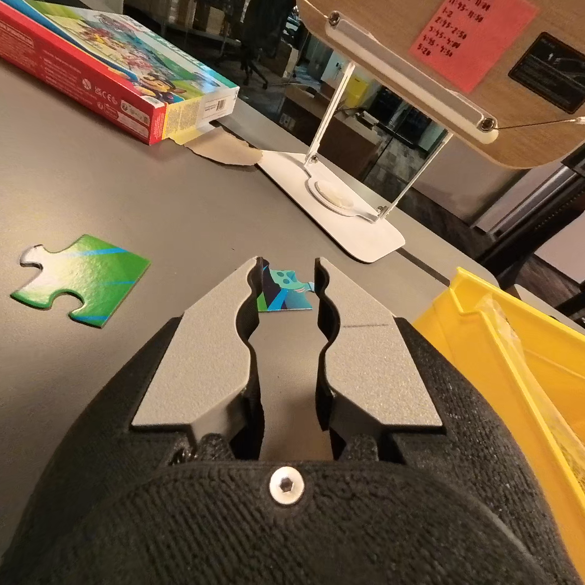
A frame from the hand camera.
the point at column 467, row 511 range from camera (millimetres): 48
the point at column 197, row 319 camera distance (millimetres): 94
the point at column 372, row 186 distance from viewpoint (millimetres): 2958
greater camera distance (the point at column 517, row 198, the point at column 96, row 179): point at column 517, row 198
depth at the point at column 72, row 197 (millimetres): 201
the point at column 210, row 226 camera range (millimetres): 250
